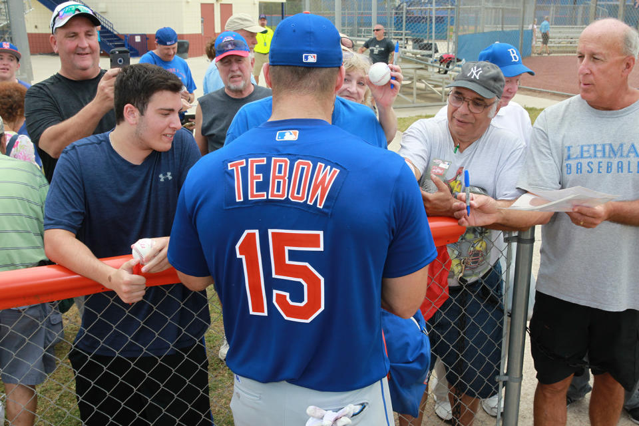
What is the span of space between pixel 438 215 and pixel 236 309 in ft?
3.53

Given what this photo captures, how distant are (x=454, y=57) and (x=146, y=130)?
12718 mm

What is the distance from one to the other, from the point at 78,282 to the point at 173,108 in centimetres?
91

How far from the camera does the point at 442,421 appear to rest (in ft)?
10.9

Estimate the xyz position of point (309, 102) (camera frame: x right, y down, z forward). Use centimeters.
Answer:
(-3, -33, 160)

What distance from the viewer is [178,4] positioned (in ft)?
94.2

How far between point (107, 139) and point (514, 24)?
50.6 ft

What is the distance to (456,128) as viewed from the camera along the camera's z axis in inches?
111

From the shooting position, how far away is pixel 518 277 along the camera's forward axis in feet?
8.27

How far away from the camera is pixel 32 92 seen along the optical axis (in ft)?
10.4

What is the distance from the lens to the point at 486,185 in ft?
9.09

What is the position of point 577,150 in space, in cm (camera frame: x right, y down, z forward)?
(122, -29, 256)

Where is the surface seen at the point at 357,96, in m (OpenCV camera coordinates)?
(0.25, -0.75, 3.48)

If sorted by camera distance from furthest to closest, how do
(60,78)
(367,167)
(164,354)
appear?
(60,78) → (164,354) → (367,167)

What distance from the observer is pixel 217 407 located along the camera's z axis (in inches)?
139

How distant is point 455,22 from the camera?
45.0 ft

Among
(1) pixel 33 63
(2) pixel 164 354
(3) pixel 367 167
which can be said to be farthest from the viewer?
(1) pixel 33 63

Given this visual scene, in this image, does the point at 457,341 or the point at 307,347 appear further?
the point at 457,341

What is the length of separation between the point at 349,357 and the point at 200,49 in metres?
32.5

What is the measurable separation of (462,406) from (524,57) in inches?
781

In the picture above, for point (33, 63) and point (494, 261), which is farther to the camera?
point (33, 63)

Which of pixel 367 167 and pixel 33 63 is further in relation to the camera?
pixel 33 63

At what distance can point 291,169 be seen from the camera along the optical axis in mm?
1527
